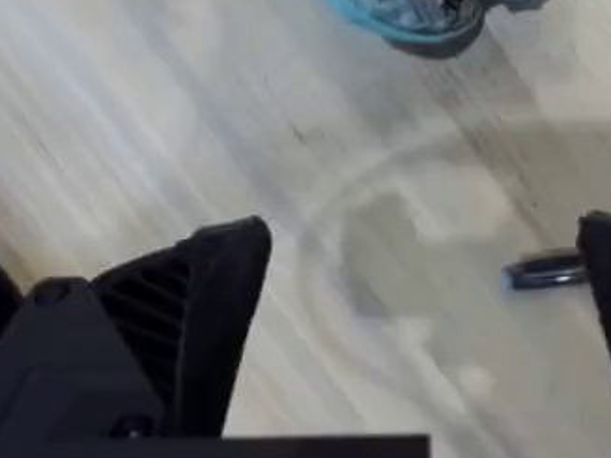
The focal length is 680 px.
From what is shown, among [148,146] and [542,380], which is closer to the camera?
[542,380]

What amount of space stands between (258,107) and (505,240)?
6.17 inches

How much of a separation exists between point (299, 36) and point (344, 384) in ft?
0.660

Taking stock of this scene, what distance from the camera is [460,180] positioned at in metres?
0.368

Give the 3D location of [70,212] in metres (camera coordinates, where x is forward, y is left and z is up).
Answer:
(0.432, 0.136, 0.011)

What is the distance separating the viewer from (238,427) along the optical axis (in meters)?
0.433

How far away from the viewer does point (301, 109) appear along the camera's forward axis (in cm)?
38.4

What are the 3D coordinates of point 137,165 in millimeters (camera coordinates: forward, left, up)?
(415, 95, 37)

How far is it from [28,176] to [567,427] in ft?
1.133

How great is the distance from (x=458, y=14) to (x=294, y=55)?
0.102 m

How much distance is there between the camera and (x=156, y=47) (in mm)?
399

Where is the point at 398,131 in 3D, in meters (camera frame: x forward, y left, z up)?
(0.372, -0.052, 0.054)

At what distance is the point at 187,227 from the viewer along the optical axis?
41.4 centimetres

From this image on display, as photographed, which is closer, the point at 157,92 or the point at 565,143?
the point at 565,143

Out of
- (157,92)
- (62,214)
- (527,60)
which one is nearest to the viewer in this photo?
(527,60)

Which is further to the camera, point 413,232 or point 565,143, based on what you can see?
point 413,232

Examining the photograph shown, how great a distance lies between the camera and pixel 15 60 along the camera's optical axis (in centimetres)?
42.1

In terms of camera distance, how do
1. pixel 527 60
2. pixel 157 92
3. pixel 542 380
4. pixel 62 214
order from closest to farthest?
pixel 527 60 < pixel 542 380 < pixel 157 92 < pixel 62 214

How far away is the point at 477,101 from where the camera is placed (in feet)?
1.175

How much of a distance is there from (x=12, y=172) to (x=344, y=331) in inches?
8.57

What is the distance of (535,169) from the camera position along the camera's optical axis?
357 mm

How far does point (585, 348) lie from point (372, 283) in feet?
0.411

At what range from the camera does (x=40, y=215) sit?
1.433 ft
